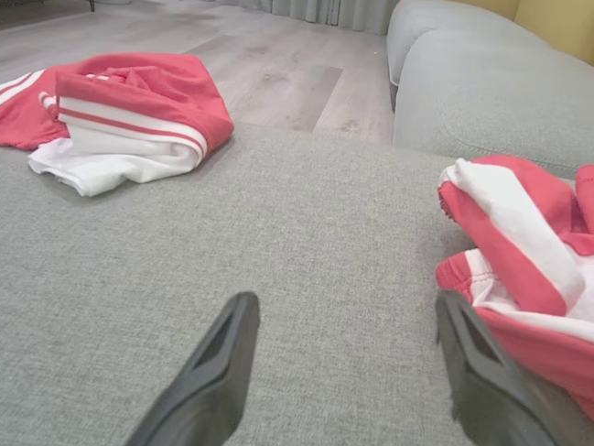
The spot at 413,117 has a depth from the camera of 84.6 centimeters.
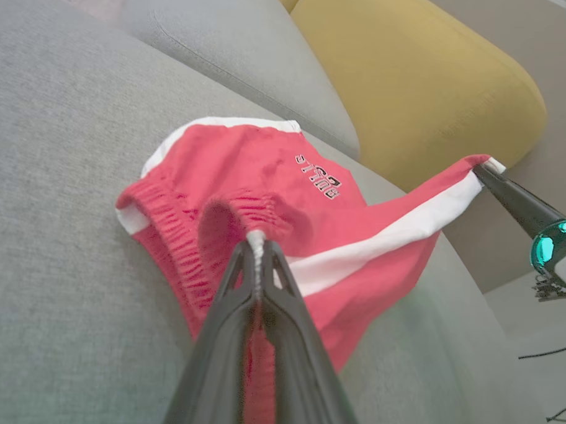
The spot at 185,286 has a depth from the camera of 13.5 centimeters.
